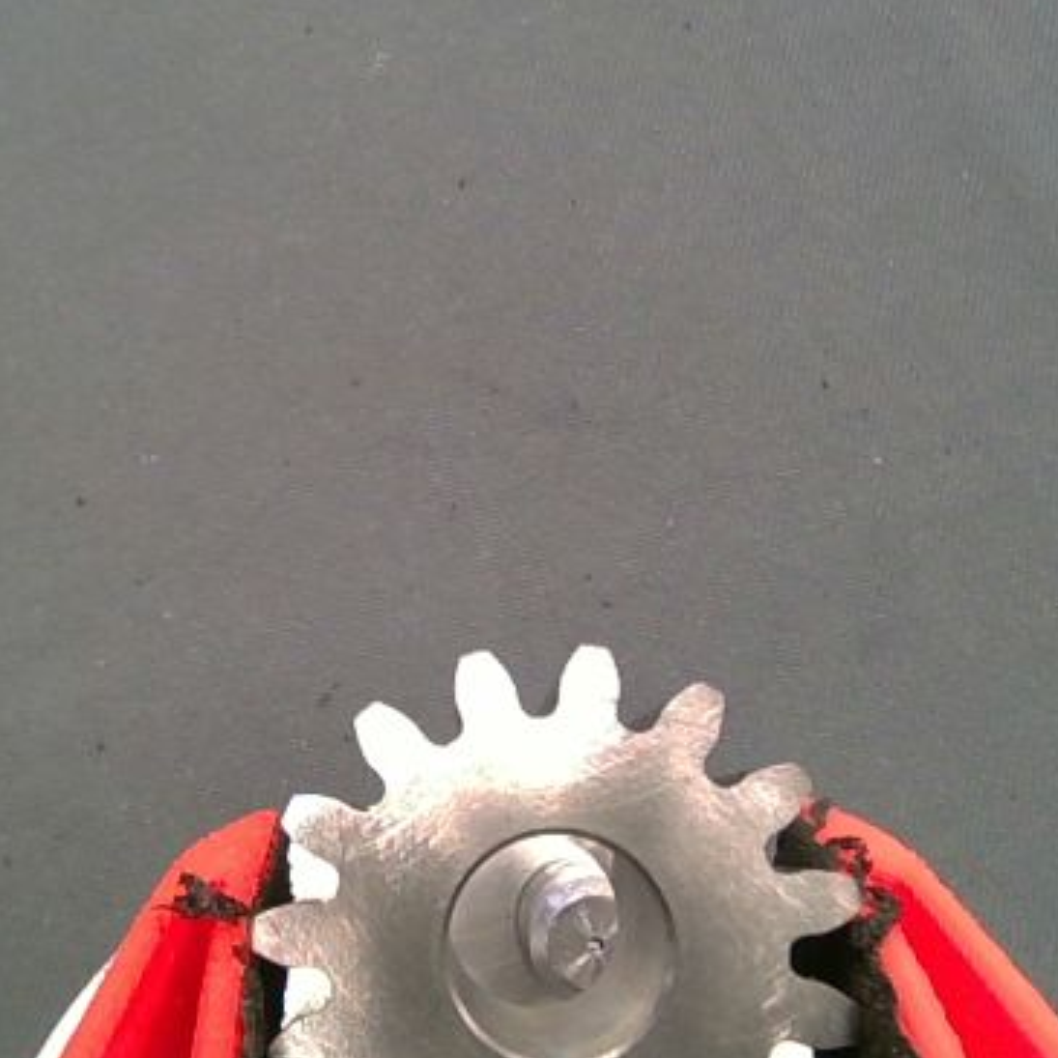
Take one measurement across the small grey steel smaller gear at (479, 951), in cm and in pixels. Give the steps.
Physical span ≈ 3.5 cm
Endpoints: (255, 941), (788, 966)
Apparent span = √((788 − 255)² + (966 − 941)²) = 534 px
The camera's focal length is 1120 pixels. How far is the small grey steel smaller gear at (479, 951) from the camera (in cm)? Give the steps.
Distance from the camera = focal length × physical span ÷ apparent span = 1120 × 3.5 ÷ 534 = 7.3 cm
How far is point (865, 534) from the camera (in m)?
0.159
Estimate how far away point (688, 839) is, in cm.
7.5
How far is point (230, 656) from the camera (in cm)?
15.8
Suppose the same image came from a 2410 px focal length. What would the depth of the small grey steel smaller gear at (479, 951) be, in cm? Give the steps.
Distance from the camera = focal length × physical span ÷ apparent span = 2410 × 3.5 ÷ 534 = 15.8 cm
